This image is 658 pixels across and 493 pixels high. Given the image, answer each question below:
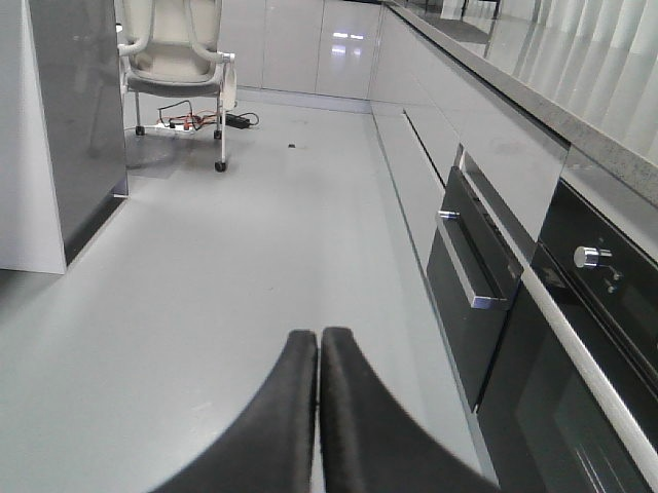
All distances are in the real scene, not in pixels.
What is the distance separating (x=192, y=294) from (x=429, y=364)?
76.6 centimetres

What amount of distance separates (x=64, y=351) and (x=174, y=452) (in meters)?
0.459

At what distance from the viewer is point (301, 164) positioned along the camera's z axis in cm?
280.6

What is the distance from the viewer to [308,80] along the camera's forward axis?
12.793 feet

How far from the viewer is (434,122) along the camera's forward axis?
176.6cm

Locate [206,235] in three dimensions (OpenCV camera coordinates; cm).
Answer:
(-43.4, 4.1, 199.5)

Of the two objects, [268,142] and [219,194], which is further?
[268,142]

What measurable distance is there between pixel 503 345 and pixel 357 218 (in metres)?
1.280

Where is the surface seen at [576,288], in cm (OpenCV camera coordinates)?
(39.6, 9.6, 78.1)

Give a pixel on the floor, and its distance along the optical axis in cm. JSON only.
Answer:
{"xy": [256, 256], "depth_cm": 189.6}

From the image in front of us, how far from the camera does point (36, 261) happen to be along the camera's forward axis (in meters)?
1.667

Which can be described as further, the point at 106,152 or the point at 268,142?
the point at 268,142

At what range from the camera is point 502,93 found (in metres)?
1.138

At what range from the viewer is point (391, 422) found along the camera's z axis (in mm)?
78

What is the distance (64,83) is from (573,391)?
1.565 m

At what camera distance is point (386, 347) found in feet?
4.951

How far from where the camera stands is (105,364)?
133.8 cm

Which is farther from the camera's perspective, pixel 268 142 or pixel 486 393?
pixel 268 142
